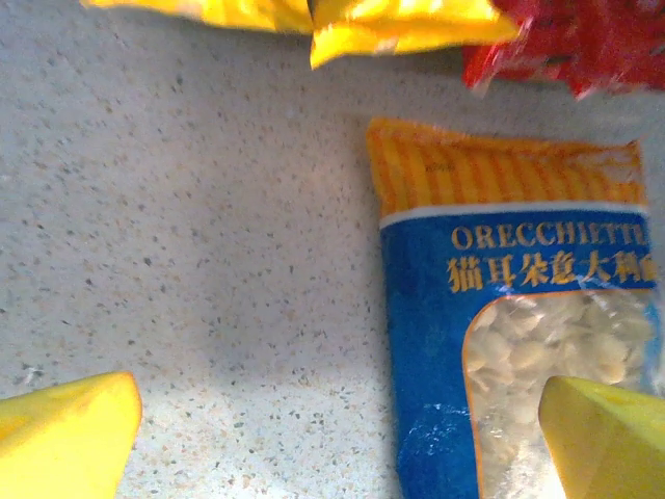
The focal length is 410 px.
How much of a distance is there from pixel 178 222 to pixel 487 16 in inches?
6.85

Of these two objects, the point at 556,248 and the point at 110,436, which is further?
the point at 556,248

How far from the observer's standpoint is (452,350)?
195mm

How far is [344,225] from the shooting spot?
0.235m

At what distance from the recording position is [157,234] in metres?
0.207

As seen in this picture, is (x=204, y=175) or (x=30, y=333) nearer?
(x=30, y=333)

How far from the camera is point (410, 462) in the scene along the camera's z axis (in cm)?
19.8

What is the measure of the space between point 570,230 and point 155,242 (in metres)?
0.215

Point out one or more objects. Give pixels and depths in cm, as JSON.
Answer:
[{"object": "yellow boxes", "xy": [396, 27], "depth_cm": 16.5}, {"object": "red box", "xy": [560, 42], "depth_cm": 19.1}, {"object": "blue bag", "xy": [499, 333], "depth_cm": 20.1}]

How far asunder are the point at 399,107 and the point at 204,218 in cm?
14.4

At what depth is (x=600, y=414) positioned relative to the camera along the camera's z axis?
0.239 feet

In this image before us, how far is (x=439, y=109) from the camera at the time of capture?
0.889ft

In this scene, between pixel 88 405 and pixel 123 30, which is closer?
pixel 88 405

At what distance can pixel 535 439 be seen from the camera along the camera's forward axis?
0.669ft

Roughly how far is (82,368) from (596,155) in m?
0.304

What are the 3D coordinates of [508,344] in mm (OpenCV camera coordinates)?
(89, 48, 203)

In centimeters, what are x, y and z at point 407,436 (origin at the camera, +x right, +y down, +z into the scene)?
(3.7, 9.3, 20.0)

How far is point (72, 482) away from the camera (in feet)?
0.237
